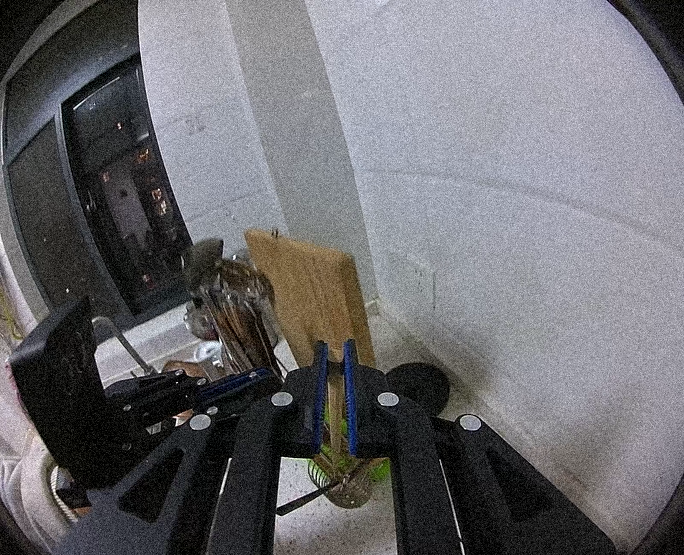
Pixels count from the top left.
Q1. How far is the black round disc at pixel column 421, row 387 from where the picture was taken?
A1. 0.514 m

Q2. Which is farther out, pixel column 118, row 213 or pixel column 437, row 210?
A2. Pixel column 118, row 213

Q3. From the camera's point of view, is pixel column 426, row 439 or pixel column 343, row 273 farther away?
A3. Pixel column 343, row 273

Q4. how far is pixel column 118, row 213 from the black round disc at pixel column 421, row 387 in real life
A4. 1.101 m

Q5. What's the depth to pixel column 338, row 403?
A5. 0.130 m

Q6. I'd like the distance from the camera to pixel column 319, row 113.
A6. 0.513 m

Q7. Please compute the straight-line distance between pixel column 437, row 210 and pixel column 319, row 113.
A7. 0.364 m

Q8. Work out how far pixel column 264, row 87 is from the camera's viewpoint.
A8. 0.444 m

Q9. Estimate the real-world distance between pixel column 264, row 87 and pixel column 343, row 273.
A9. 0.521 m

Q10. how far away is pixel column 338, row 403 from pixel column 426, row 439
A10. 0.076 m

